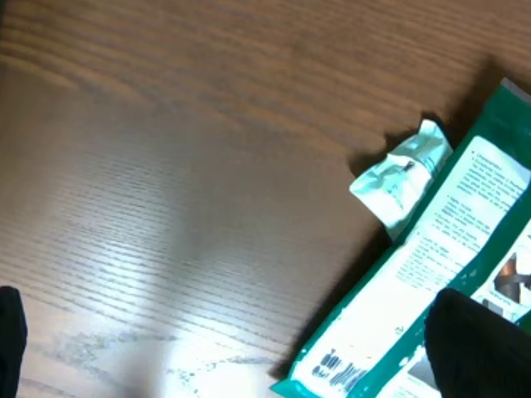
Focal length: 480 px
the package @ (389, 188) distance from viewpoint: 14 inches
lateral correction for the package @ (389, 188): right
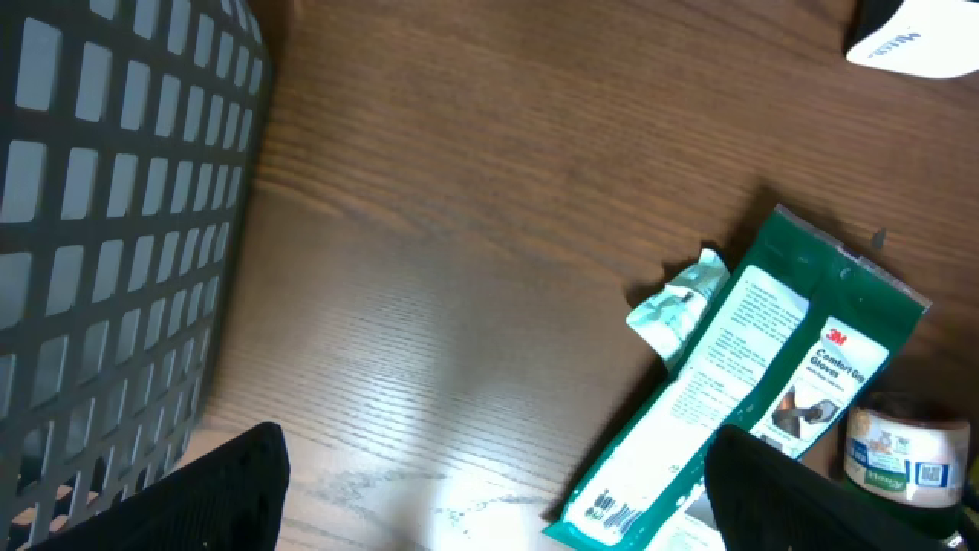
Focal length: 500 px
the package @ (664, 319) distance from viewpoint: 14 inches
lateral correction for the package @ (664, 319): right
